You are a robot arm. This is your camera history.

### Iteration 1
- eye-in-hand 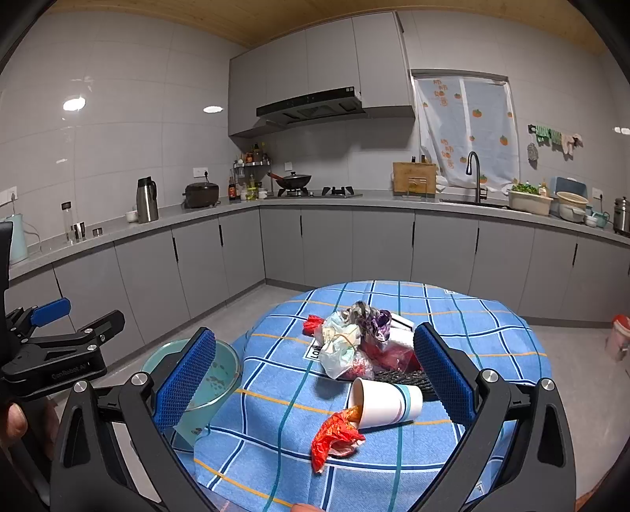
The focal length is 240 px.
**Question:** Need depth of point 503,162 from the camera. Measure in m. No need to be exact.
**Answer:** 1.5

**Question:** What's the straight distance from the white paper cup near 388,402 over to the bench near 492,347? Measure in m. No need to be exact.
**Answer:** 0.3

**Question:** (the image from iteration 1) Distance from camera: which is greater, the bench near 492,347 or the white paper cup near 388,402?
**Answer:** bench


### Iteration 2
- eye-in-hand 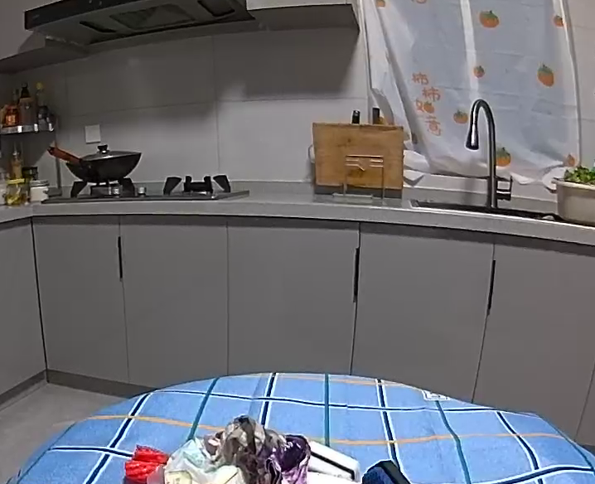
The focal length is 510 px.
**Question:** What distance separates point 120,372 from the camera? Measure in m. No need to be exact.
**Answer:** 1.8

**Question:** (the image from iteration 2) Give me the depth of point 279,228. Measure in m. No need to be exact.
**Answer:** 1.6

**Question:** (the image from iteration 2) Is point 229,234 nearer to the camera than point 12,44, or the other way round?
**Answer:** point 229,234


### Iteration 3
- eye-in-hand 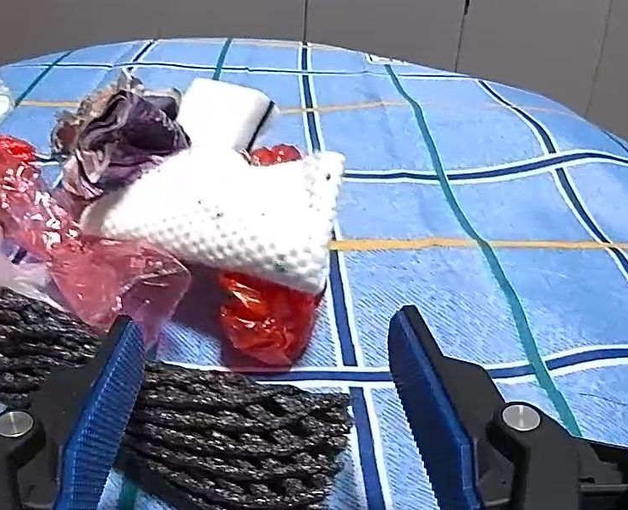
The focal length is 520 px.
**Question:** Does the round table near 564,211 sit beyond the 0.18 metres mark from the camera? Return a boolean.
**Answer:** true

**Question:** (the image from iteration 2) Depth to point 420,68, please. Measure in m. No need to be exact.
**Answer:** 2.1


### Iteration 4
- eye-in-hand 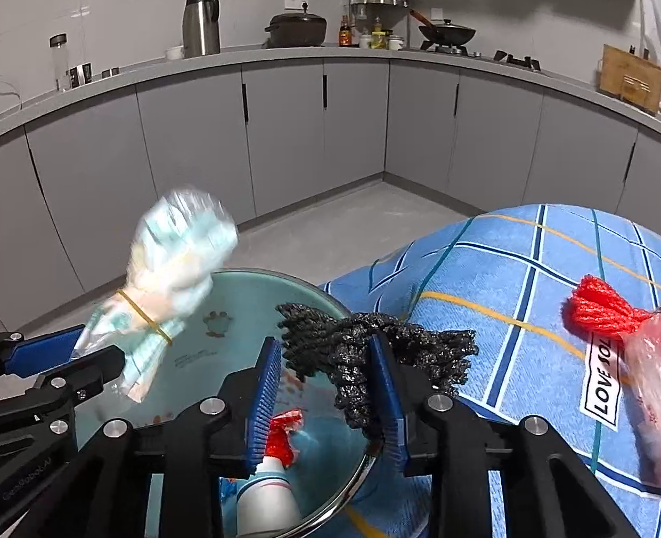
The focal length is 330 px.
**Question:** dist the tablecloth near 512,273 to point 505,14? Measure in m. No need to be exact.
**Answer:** 1.9

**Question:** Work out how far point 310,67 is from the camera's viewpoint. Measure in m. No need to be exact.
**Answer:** 1.2

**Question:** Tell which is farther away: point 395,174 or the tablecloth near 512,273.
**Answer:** point 395,174


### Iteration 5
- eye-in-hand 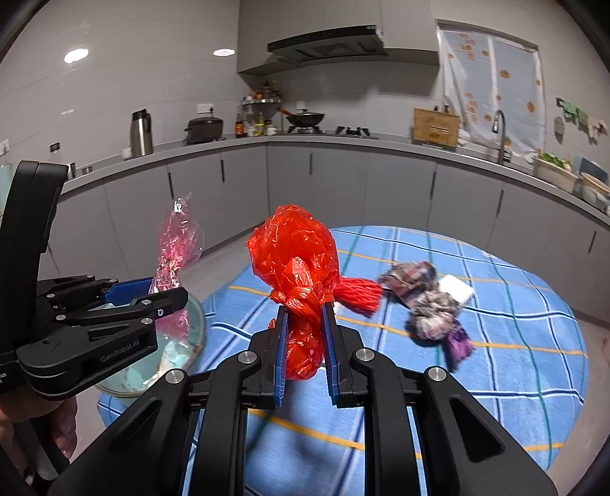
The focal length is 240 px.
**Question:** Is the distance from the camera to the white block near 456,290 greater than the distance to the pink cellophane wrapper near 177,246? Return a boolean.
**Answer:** true

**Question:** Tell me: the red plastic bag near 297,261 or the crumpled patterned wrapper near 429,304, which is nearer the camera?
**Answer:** red plastic bag

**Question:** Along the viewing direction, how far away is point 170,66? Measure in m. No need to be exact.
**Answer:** 1.2

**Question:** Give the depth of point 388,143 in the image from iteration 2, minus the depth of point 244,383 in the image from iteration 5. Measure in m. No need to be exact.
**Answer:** 1.9

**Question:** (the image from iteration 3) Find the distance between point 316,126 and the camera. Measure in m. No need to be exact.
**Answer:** 0.4


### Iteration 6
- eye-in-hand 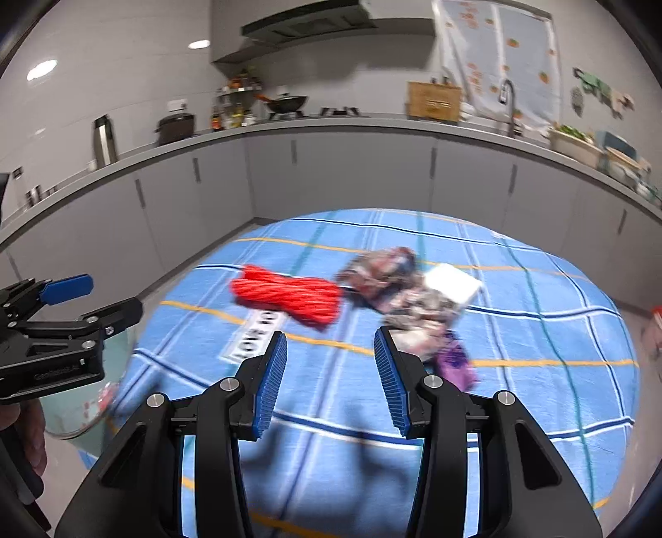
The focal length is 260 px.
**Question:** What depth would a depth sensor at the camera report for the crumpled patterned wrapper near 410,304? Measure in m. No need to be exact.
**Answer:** 0.2

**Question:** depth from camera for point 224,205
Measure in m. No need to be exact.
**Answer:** 1.6

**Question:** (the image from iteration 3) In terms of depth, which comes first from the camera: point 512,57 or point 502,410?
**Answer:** point 502,410

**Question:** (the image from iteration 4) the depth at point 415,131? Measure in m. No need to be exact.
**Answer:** 1.5

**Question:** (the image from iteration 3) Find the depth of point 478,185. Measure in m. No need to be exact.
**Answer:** 0.3

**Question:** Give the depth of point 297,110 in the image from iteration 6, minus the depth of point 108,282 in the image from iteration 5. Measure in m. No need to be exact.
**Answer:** 1.4

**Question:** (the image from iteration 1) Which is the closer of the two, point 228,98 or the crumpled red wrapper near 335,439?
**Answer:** crumpled red wrapper near 335,439

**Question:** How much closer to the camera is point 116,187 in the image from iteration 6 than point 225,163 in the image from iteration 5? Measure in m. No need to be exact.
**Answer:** 0.6

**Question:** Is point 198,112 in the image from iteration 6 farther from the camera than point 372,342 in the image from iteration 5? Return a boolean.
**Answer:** true

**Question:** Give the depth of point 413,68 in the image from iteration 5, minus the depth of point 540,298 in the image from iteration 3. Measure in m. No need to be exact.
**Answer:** 1.1

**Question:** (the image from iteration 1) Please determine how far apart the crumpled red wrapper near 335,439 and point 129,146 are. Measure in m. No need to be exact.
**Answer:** 2.1

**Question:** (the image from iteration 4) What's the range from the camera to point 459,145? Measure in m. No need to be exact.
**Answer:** 1.4

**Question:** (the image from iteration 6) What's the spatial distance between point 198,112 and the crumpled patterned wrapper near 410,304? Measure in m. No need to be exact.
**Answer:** 2.3

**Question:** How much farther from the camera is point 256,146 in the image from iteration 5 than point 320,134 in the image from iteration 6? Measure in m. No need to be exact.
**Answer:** 0.3

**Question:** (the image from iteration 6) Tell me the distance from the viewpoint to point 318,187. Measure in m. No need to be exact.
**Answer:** 1.5

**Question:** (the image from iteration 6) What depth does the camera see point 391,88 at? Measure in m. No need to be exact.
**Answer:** 1.4

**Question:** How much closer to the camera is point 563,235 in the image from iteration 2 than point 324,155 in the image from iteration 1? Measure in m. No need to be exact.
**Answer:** 0.7

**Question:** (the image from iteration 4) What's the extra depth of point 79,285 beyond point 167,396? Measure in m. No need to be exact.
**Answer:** 0.7

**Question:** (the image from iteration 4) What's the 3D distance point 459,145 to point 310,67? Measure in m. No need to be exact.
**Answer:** 0.8

